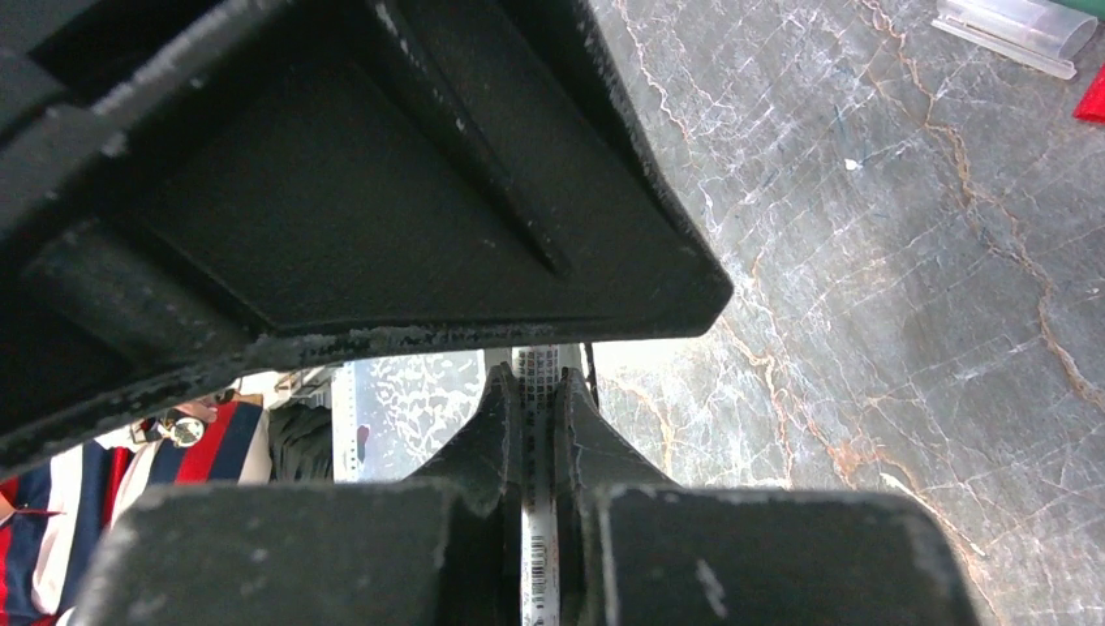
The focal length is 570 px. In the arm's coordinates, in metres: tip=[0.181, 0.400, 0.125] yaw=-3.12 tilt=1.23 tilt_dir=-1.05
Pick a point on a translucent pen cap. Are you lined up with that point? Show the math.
Translucent pen cap: pixel (1033, 31)
Where the gripper would land if lowered straight down: (791, 373)
Offset right in the picture ≈ 0.081 m
Offset up in the picture ≈ 0.097 m
Picture right, in the arm's axes = (cos(yaw), sin(yaw)) = (cos(-3.12), sin(-3.12)) = (-1.000, -0.022)
Picture up, in the arm's axes = (-sin(yaw), cos(yaw)) = (0.022, -1.000)
Move = offset right × picture right + offset up × picture up = 0.081 × (-1.000, -0.022) + 0.097 × (0.022, -1.000) = (-0.079, -0.099) m
New position = tip + move = (0.181, 0.400) + (-0.079, -0.099) = (0.102, 0.301) m
Distance to move = √((-0.079)² + (-0.099)²) = 0.127 m
Lined up (within 0.02 m)? 0.127 ≥ 0.02, so no
